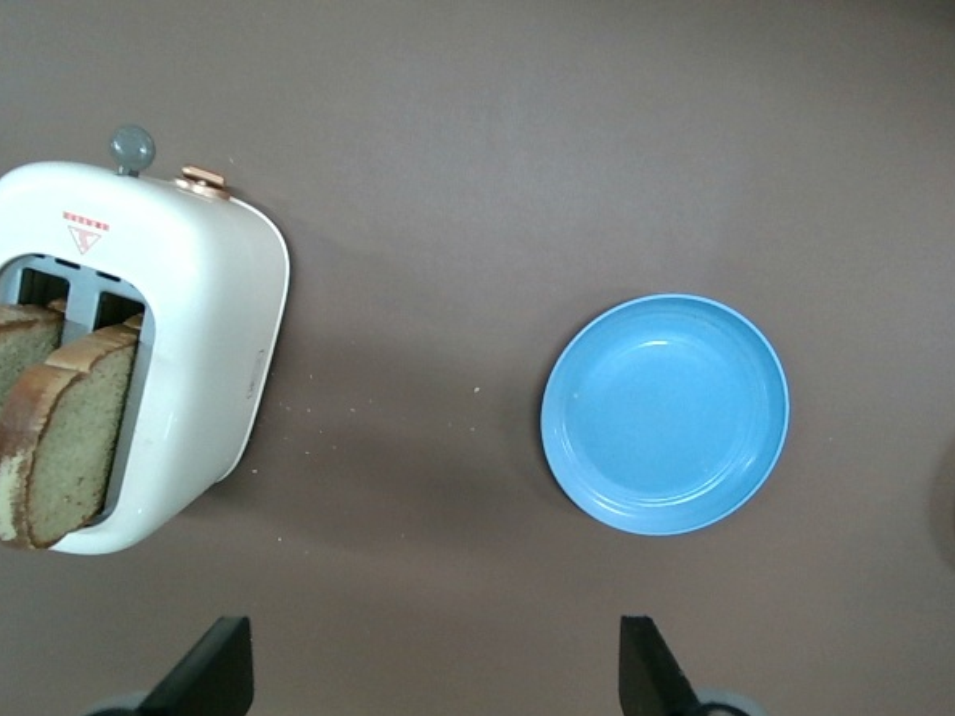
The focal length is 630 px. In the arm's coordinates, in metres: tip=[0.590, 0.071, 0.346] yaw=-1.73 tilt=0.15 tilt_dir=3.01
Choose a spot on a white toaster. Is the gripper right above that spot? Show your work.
White toaster: pixel (124, 245)
Where the gripper would land: (463, 367)
Error right in the picture ≈ -0.175 m
Error up in the picture ≈ 0.101 m
Picture right, in the arm's axes = (cos(yaw), sin(yaw)) = (cos(-1.73), sin(-1.73)) = (-0.159, -0.987)
Picture up, in the arm's axes = (-sin(yaw), cos(yaw)) = (0.987, -0.159)
Move = error right · picture right + error up · picture up = -0.175 · (-0.159, -0.987) + 0.101 · (0.987, -0.159) = (0.128, 0.157) m
New position = tip + move = (0.590, 0.071) + (0.128, 0.157) = (0.718, 0.228) m
Distance to move = √(0.128² + 0.157²) = 0.203 m
Lined up (within 0.02 m)? 0.203 ≥ 0.02, so no
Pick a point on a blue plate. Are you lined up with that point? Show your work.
Blue plate: pixel (668, 409)
Where the gripper would land: (463, 367)
Error right in the picture ≈ 0.169 m
Error up in the picture ≈ -0.038 m
Picture right, in the arm's axes = (cos(yaw), sin(yaw)) = (cos(-1.73), sin(-1.73)) = (-0.159, -0.987)
Picture up, in the arm's axes = (-sin(yaw), cos(yaw)) = (0.987, -0.159)
Move = error right · picture right + error up · picture up = 0.169 · (-0.159, -0.987) + (-0.038) · (0.987, -0.159) = (-0.064, -0.161) m
New position = tip + move = (0.590, 0.071) + (-0.064, -0.161) = (0.526, -0.090) m
Distance to move = √((-0.064)² + (-0.161)²) = 0.173 m
Lined up (within 0.02 m)? 0.173 ≥ 0.02, so no
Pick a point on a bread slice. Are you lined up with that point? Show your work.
Bread slice: pixel (52, 451)
Where the gripper would land: (463, 367)
Error right in the picture ≈ -0.192 m
Error up in the picture ≈ 0.006 m (measured parallel to the ground, though from here the point appears below the landing spot)
Picture right, in the arm's axes = (cos(yaw), sin(yaw)) = (cos(-1.73), sin(-1.73)) = (-0.159, -0.987)
Picture up, in the arm's axes = (-sin(yaw), cos(yaw)) = (0.987, -0.159)
Move = error right · picture right + error up · picture up = -0.192 · (-0.159, -0.987) + 0.006 · (0.987, -0.159) = (0.036, 0.189) m
New position = tip + move = (0.590, 0.071) + (0.036, 0.189) = (0.626, 0.260) m
Distance to move = √(0.036² + 0.189²) = 0.192 m
Lined up (within 0.02 m)? 0.192 ≥ 0.02, so no
